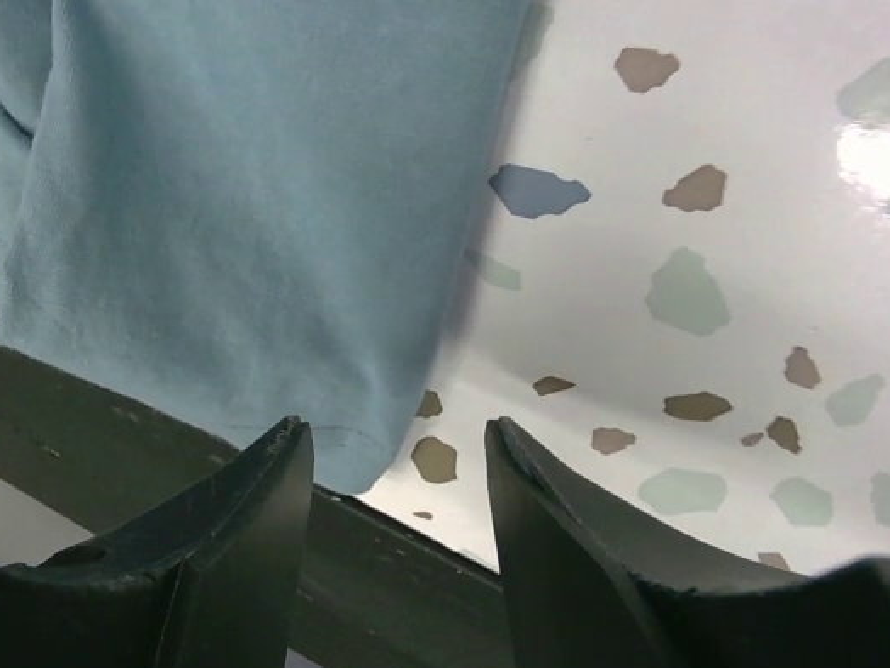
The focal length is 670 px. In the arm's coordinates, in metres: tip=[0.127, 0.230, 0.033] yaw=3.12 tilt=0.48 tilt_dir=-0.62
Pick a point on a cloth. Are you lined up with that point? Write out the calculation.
Cloth: pixel (202, 148)
Spot straight below the gripper: (437, 369)
Gap right in the picture ≈ -0.058 m
Gap up in the picture ≈ 0.050 m
Picture right, in the arm's axes = (cos(yaw), sin(yaw)) = (cos(3.12), sin(3.12)) = (-1.000, 0.022)
Picture up, in the arm's axes = (-sin(yaw), cos(yaw)) = (-0.022, -1.000)
Move = gap right × picture right + gap up × picture up = -0.058 × (-1.000, 0.022) + 0.050 × (-0.022, -1.000) = (0.057, -0.051) m
Goal = tip + move = (0.127, 0.230) + (0.057, -0.051) = (0.184, 0.179) m
Distance to move = √(0.057² + (-0.051)²) = 0.076 m
Lined up (within 0.02 m)? 0.076 ≥ 0.02, so no
